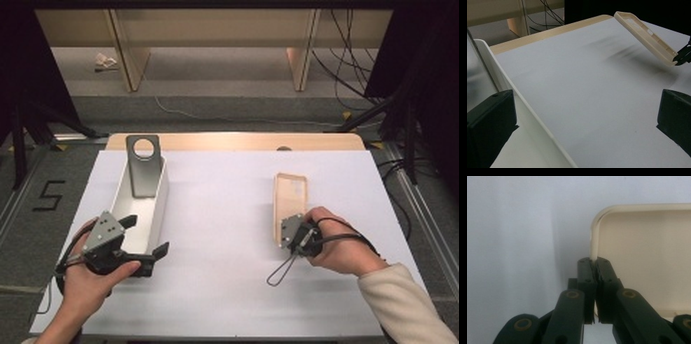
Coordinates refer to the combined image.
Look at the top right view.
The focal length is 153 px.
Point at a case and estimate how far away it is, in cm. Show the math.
Position in the image: (645, 37)
Edge pixels: (617, 11), (676, 63)
Size in pixels = √((676 - 617)² + (63 - 11)²) = 79 px
Actual size ≈ 16.7 cm
Depth = focal length · actual size / size in pixels = 153 · 16.7 / 79 = 32.3 cm
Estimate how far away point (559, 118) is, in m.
0.249
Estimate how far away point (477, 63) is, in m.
0.248
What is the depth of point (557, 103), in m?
0.272
